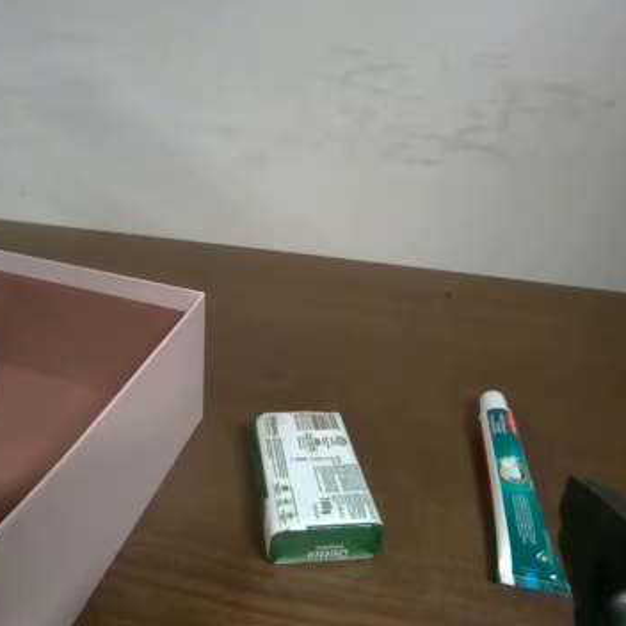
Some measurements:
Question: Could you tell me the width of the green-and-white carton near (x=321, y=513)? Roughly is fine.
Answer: 5 centimeters

